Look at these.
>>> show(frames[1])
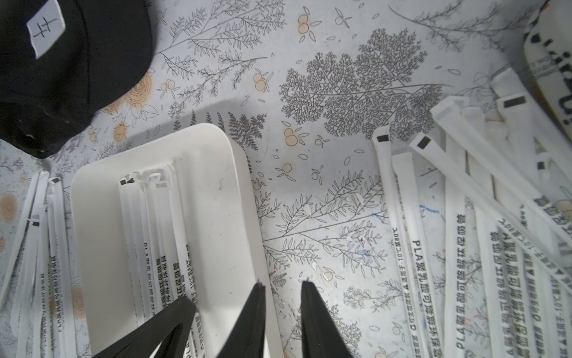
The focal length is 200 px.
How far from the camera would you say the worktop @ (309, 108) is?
~18.2 centimeters.
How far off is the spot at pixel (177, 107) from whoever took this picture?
~21.8 centimeters.
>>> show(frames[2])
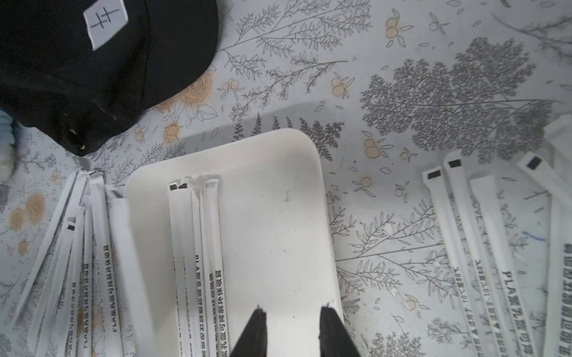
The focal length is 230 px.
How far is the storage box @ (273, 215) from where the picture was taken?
~21.3 centimeters.
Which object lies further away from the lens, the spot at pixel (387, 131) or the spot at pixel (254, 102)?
The spot at pixel (254, 102).
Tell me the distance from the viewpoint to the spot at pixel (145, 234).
~22.8 centimeters.
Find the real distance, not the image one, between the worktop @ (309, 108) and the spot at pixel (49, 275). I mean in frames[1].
~39.3 centimeters.
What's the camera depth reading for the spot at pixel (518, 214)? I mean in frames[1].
~14.1 centimeters.
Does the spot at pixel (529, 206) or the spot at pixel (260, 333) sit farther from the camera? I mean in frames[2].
The spot at pixel (529, 206).
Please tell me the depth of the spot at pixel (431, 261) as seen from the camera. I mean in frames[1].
~15.8 centimeters.
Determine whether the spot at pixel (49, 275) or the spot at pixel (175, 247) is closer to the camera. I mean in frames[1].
The spot at pixel (175, 247).
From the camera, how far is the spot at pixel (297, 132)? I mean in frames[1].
~18.4 centimeters.
